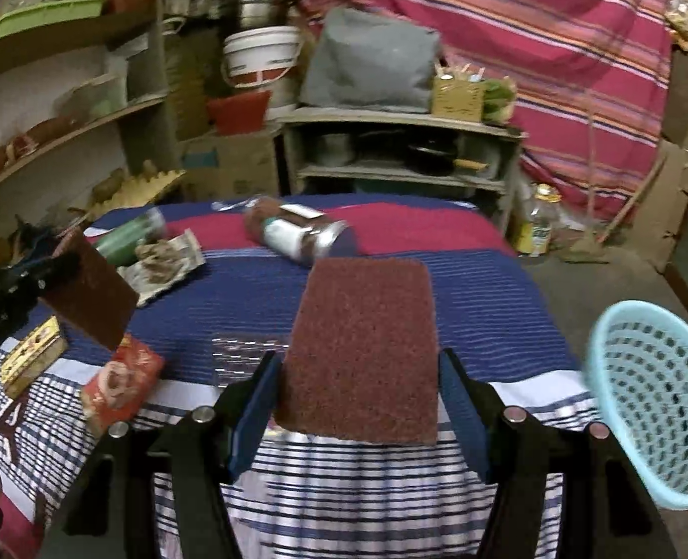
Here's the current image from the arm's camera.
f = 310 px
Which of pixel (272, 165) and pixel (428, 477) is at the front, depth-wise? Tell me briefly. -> Pixel (428, 477), it seems.
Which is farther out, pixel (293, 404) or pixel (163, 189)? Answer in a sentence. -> That's pixel (163, 189).
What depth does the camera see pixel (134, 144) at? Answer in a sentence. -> That's 837 mm.
